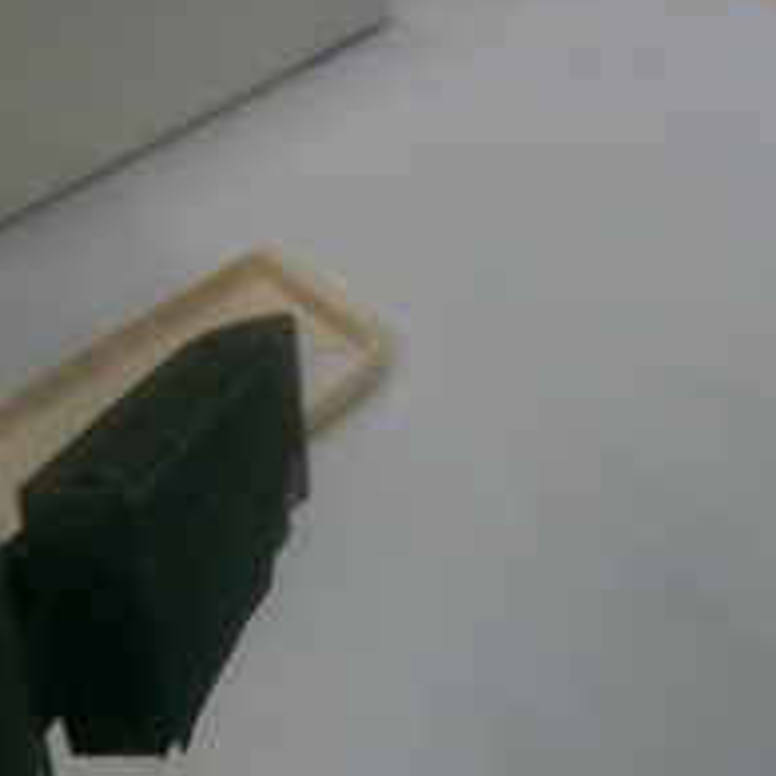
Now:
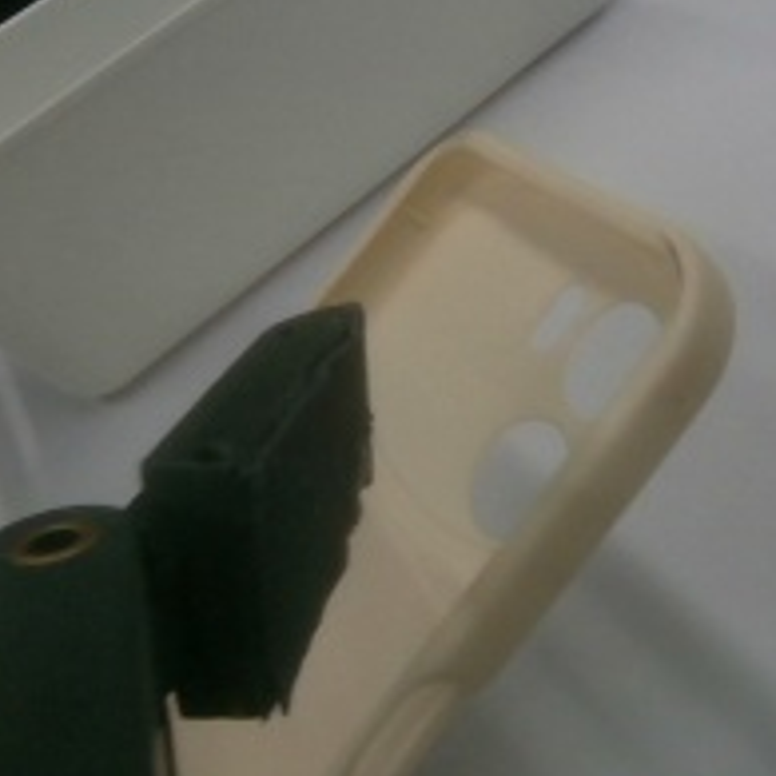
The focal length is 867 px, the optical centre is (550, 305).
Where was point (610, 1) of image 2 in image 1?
[386, 21]
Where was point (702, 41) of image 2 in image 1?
[452, 58]
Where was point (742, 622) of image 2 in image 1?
[421, 412]
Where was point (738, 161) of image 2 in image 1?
[465, 138]
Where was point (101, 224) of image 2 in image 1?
out of view
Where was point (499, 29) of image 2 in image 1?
[291, 24]
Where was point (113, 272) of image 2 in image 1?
out of view
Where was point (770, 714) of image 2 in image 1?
[431, 461]
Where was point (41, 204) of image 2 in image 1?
out of view
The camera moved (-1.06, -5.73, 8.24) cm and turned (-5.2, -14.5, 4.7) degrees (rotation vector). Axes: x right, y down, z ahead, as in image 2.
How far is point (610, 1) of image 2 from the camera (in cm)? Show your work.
Match in image 1: (386, 21)
Lens distortion: small
Without the rotation = (386, 21) rotated by (5.2, 14.5, -4.7) degrees = (579, -57)
Disparity in y = -57 - 1 = -58 px
Pixels from centre = -57 - 305 = -362 px
Depth = (focal length * move down - pixels from centre * move ahead) / disparity = (867 * (-5.73) - (-362) * 8.24) / (-58) = (-4967.91 - (-2982.88)) / (-58) = -1985.03 / (-58) = 34.2 cm
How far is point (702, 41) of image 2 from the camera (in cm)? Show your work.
Match in image 1: (452, 58)
Lens distortion: small
Without the rotation = (452, 58) rotated by (5.2, 14.5, -4.7) degrees = (649, -30)
Disparity in y = -30 - 41 = -71 px
Pixels from centre = -30 - 305 = -335 px
Depth = (focal length * move down - pixels from centre * move ahead) / disparity = (867 * (-5.73) - (-335) * 8.24) / (-71) = (-4967.91 - (-2760.4)) / (-71) = -2207.51 / (-71) = 31.1 cm
